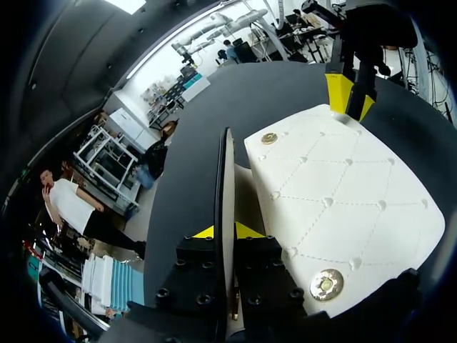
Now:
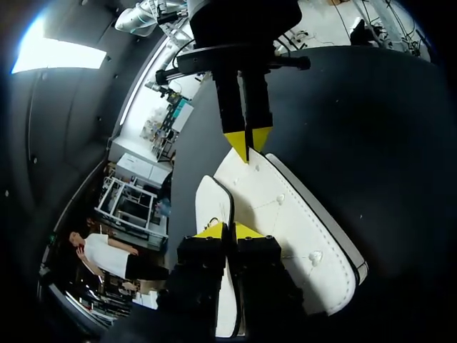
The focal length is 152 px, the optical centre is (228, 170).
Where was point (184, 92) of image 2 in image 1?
[201, 68]
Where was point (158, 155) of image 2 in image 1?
[151, 120]
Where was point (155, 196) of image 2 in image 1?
[135, 160]
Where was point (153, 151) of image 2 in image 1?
[149, 115]
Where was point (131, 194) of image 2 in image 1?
[112, 150]
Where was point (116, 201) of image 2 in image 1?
[96, 152]
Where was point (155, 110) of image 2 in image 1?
[165, 76]
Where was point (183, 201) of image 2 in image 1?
[186, 165]
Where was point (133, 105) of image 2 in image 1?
[147, 63]
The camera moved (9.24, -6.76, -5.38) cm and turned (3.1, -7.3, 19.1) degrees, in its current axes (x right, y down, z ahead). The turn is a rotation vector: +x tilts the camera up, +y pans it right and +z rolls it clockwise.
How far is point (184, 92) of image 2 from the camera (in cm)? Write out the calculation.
Match in image 1: (201, 68)
Lens distortion: too large to triangulate
Depth by eye ≈ 464.6 cm
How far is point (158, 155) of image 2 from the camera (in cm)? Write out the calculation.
Match in image 1: (151, 120)
Lens distortion: too large to triangulate
Depth by eye ≈ 519.9 cm
